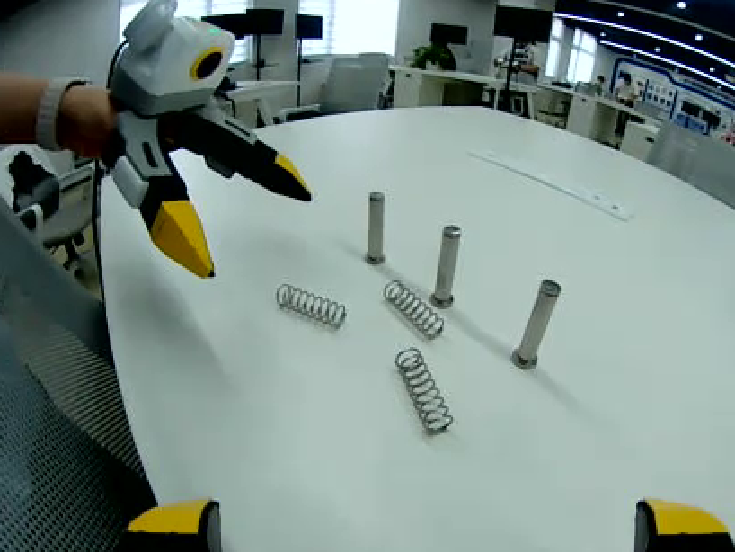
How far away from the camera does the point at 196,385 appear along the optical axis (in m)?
0.21

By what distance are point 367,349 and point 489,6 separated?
709.6cm

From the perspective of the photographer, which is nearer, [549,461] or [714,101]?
[549,461]

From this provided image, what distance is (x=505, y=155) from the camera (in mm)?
648

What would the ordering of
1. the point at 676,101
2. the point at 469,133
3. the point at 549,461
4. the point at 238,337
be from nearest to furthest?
the point at 549,461, the point at 238,337, the point at 469,133, the point at 676,101

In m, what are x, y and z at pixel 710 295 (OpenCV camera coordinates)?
(0.380, 0.006, 0.297)

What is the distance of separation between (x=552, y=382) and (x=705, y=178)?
131.9cm

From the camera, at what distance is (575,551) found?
0.392ft

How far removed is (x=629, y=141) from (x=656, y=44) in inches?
206.33

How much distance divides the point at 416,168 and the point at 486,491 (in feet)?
1.56

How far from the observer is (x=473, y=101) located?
394.1cm

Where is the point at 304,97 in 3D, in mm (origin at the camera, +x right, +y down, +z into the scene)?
(-887, -2338, 4566)

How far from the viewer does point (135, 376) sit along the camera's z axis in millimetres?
217

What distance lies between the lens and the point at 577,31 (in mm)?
5234

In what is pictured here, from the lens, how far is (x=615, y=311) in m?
0.27

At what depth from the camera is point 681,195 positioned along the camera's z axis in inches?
24.72

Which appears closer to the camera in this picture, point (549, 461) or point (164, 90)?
point (549, 461)

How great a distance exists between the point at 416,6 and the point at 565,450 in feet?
20.27

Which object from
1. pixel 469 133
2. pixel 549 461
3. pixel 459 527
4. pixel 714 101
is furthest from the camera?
pixel 714 101

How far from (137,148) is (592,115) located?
5.55 metres

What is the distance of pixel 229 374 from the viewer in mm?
219

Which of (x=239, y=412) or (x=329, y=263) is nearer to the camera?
(x=239, y=412)

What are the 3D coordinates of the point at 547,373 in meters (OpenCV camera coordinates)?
(0.114, 0.060, 0.216)
